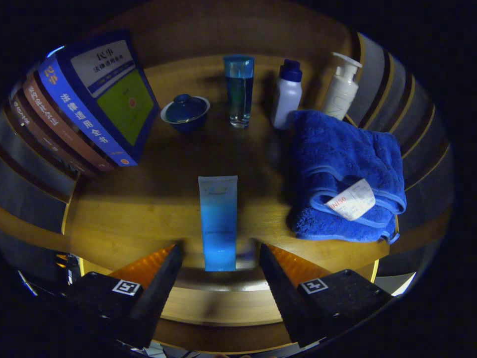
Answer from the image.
Prompt: Nudge the white pump bottle at pixel (x=342, y=103) a little rightward in the picture: are the blue tube and the white pump bottle at pixel (x=342, y=103) then closer together or further apart?
A: further apart
B: closer together
Response: A

Prompt: Using column numbers that increase to the right, is the column of the blue cap at pixel (x=242, y=72) the smaller number compared with the white pump bottle at pixel (x=342, y=103)?
A: yes
B: no
Response: A

Prompt: The blue towel at pixel (x=342, y=150) sits toward which compass direction, east or west, if this photo was taken with the camera level and looking north?
A: west
B: east
Response: B

Prompt: If a printer prints this photo starting from its top edge, which of the white pump bottle at pixel (x=342, y=103) or the blue tube gets printed first?
A: the white pump bottle
B: the blue tube
Response: A

Prompt: Sweeping your gaze up the frame from its lower edge, which would you notice first, the blue cap at pixel (x=242, y=72) or the blue tube?
A: the blue cap
B: the blue tube
Response: B

